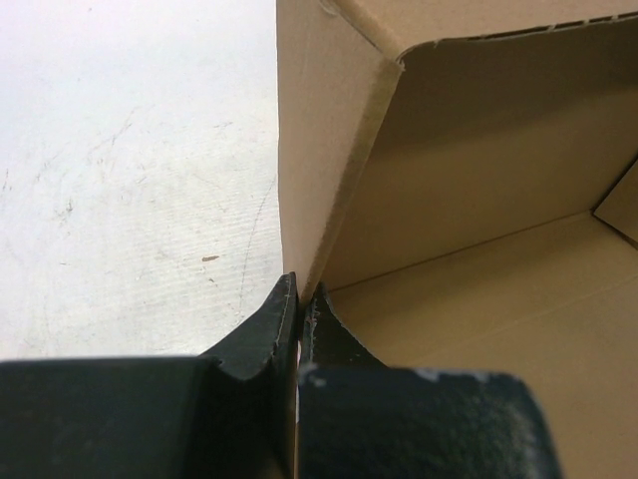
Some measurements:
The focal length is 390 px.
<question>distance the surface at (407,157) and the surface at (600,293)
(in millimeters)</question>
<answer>Approx. 191 mm.</answer>
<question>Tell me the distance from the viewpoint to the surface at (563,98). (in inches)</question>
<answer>Approx. 7.4 in.</answer>
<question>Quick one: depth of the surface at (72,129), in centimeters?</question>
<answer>Approx. 33.8 cm.</answer>
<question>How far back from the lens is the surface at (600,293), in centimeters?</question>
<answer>Approx. 26.6 cm.</answer>
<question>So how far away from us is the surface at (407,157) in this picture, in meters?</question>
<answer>Approx. 0.179 m.</answer>
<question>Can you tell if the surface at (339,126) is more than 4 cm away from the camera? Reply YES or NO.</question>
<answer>YES.</answer>
